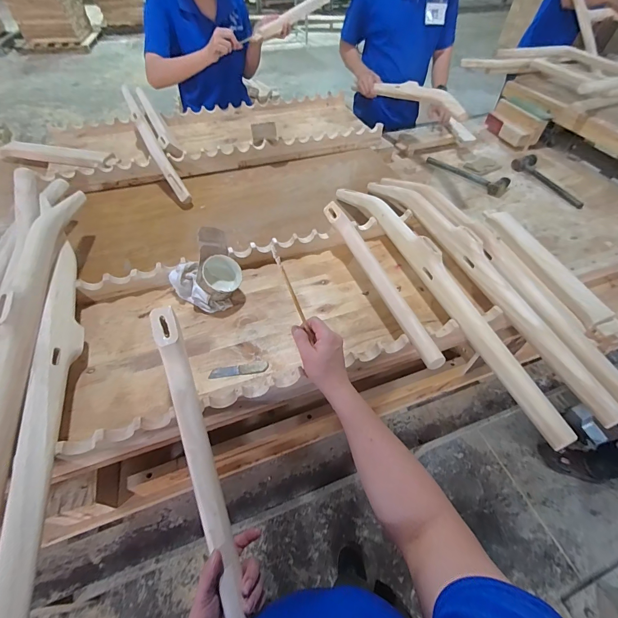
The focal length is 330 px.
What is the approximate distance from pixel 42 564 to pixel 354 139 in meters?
1.299

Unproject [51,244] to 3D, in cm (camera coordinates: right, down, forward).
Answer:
(-49.0, -12.2, 62.0)

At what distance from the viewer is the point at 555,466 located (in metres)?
1.345

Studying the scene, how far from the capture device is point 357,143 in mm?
1128

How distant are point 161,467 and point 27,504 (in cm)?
20.5

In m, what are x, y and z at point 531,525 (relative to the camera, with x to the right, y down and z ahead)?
(0.829, 0.805, 1.216)

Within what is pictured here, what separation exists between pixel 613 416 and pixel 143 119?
136.7 cm

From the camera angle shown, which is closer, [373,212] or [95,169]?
[373,212]

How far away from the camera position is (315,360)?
481 mm

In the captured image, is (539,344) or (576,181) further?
(576,181)

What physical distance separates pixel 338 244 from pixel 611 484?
4.974 ft

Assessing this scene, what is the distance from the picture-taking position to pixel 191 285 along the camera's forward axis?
0.668 metres

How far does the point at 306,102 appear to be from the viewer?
1.285 m

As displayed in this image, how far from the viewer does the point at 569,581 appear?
1115 millimetres

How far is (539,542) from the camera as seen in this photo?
117.7 centimetres

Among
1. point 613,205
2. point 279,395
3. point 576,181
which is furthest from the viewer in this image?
point 576,181

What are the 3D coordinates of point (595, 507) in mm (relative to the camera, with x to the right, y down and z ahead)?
(1111, 769, 1264)

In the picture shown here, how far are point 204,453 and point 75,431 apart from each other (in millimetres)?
227

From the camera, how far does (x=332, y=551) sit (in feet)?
3.786

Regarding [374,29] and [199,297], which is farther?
[374,29]

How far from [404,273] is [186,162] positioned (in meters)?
0.735

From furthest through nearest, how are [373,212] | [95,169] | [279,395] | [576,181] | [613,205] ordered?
[576,181] > [613,205] > [95,169] > [373,212] > [279,395]

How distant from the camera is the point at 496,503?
49.78 inches
